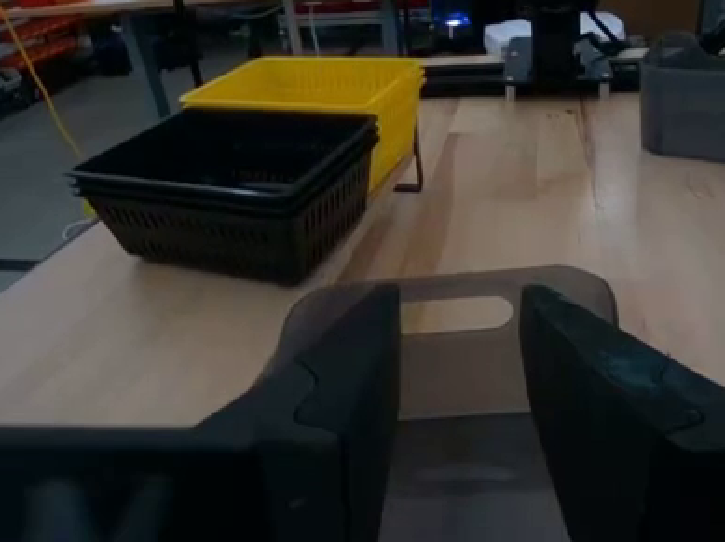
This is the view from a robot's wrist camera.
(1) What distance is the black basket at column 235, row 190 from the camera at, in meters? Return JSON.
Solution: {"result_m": 0.309}
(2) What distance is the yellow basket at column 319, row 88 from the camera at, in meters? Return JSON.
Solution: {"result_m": 0.508}
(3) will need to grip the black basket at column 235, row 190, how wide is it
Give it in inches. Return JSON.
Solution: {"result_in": 6.9}
